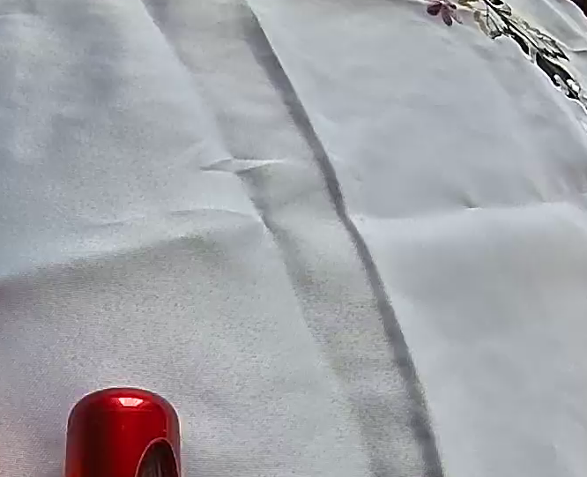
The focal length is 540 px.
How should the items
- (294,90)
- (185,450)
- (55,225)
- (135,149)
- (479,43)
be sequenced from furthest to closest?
(479,43), (294,90), (135,149), (55,225), (185,450)

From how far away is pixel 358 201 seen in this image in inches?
7.42

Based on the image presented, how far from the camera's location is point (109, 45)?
0.196 m

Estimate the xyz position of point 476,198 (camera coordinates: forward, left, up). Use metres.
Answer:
(0.214, -0.076, 0.019)

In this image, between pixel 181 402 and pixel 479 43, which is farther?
pixel 479 43

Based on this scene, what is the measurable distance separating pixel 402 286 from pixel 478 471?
6.2 cm

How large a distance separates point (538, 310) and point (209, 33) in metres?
0.168

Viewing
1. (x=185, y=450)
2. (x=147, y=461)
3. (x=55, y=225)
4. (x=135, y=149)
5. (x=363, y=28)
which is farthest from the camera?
(x=363, y=28)

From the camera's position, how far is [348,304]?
16.4cm

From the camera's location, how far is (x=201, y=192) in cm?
16.9

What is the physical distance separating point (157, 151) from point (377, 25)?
0.151 metres

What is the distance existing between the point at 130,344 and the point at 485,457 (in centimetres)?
11.2

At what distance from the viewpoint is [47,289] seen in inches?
5.29

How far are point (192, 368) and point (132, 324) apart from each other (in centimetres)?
2.0

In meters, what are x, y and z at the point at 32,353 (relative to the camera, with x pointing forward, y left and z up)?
(0.124, 0.066, -0.028)

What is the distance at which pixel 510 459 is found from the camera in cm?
15.5

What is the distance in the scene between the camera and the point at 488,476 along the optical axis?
0.149 meters

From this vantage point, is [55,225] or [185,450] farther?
[55,225]

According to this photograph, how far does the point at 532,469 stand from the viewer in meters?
0.157

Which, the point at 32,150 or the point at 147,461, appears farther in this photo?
the point at 32,150

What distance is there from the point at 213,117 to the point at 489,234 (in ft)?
0.369

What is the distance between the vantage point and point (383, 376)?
155 mm

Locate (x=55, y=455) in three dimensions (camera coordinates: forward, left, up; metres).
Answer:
(0.112, 0.055, -0.051)
